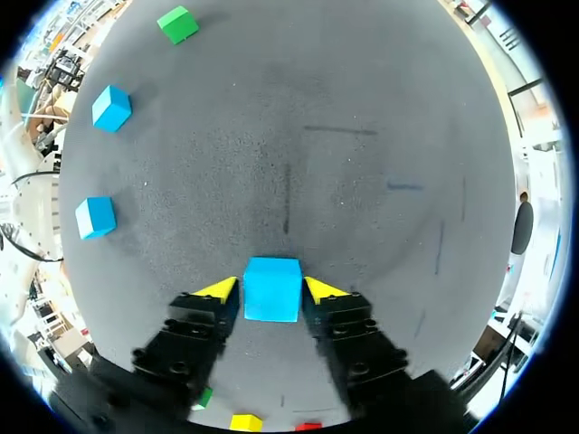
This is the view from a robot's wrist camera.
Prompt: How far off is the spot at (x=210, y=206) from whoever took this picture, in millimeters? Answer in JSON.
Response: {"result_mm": 120}

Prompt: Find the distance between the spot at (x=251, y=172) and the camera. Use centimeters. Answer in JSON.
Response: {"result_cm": 11.7}

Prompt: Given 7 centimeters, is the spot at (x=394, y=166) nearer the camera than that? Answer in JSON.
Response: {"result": false}

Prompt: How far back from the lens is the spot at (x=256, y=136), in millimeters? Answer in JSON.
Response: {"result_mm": 115}

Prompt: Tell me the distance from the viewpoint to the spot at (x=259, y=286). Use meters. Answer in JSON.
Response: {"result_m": 0.089}

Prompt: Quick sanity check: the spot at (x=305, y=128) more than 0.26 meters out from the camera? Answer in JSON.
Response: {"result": false}

